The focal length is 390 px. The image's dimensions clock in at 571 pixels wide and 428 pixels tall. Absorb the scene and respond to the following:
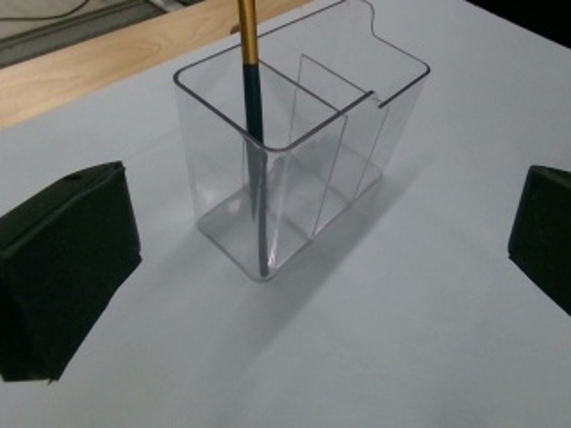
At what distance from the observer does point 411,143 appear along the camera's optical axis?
0.30m

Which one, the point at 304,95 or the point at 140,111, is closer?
the point at 304,95

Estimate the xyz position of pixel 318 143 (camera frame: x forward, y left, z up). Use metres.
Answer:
(0.152, -0.013, 0.028)

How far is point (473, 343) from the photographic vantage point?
206 millimetres

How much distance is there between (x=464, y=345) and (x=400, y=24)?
0.35 m

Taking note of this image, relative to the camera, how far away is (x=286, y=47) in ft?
0.65

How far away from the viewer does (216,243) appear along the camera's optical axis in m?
0.23

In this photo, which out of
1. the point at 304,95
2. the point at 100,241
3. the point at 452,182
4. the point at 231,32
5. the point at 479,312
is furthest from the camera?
the point at 231,32

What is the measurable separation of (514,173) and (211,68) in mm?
243

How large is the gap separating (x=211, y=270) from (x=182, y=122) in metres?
0.09

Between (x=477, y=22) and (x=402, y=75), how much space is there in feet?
1.00

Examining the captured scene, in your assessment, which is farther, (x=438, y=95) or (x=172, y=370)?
(x=438, y=95)

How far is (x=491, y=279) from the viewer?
9.09 inches

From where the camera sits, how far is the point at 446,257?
0.24 meters

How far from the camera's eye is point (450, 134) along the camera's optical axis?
31.1 cm

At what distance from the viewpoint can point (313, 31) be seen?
206 millimetres

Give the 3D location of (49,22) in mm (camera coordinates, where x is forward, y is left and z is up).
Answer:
(1544, 924, 751)

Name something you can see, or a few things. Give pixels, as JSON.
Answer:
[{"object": "clear organizer", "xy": [297, 161]}]
